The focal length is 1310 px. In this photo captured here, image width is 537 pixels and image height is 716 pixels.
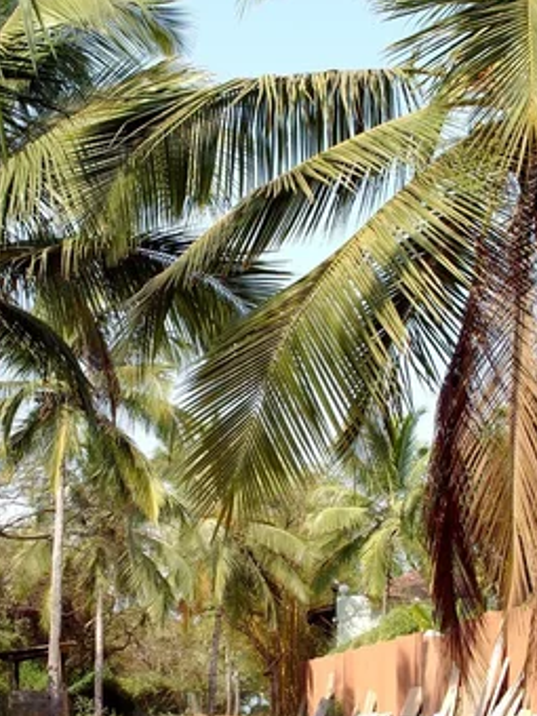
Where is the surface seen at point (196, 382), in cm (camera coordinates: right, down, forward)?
(-42, 14, 760)

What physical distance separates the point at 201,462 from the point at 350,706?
74.3ft

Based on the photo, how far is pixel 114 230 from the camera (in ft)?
29.5

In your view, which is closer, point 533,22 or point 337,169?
point 533,22

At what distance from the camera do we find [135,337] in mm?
9715

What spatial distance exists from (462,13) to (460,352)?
6.44 ft

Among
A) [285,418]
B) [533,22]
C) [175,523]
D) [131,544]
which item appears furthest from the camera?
[175,523]

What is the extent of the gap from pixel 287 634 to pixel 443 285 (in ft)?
113

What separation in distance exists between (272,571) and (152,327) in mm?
29205

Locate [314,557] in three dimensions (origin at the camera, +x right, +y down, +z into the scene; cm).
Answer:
(135, 582, 3862)

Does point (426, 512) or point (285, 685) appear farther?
point (285, 685)

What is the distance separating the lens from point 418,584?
42.5 m

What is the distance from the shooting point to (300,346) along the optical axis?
7.29 metres

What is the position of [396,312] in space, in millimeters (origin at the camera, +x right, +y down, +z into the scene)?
(768, -272, 7905)

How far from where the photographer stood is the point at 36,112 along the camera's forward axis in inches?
447

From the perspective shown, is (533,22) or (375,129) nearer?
(533,22)

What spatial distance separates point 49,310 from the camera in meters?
13.0

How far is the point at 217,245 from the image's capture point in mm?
8551

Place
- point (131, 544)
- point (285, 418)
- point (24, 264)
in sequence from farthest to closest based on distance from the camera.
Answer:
point (131, 544)
point (24, 264)
point (285, 418)

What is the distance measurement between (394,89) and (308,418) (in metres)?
2.43

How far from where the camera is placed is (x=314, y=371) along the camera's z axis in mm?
7342

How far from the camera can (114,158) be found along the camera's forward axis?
9100 mm

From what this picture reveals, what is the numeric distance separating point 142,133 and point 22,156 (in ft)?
5.58
